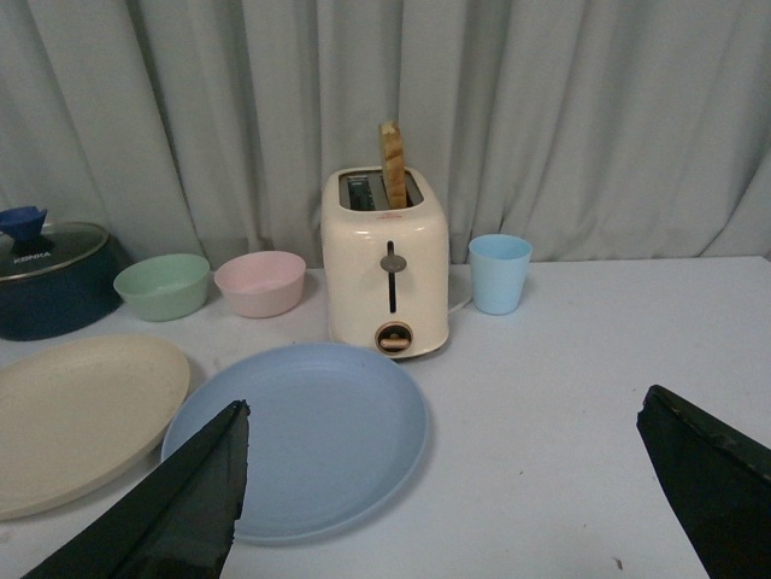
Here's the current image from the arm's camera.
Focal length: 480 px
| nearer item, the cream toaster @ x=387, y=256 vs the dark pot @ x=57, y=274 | cream toaster |
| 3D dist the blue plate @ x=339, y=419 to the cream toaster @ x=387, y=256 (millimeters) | 160 |
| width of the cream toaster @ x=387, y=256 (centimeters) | 12.5 |
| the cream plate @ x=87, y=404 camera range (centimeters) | 47.9 |
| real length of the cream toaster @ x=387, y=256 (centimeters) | 17.6 |
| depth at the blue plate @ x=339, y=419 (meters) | 0.454 |
